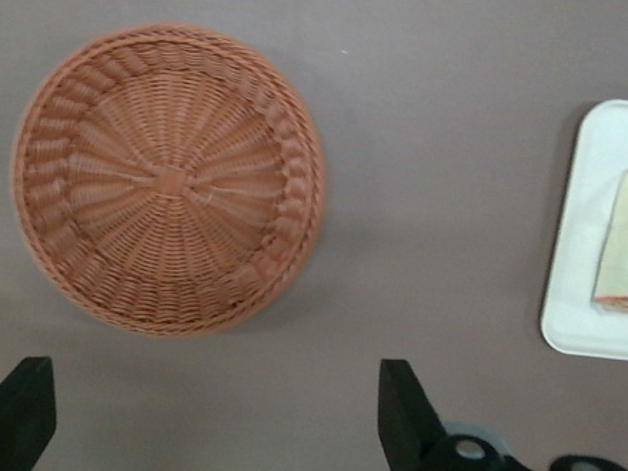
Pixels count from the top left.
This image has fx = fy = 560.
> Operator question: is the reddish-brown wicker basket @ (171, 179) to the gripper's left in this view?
yes
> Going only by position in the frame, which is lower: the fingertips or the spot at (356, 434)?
The spot at (356, 434) is lower in the frame.
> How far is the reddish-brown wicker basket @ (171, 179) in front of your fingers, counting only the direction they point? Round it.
40 cm or so.
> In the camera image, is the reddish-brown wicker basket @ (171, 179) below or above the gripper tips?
The reddish-brown wicker basket @ (171, 179) appears above the gripper tips in the camera image.
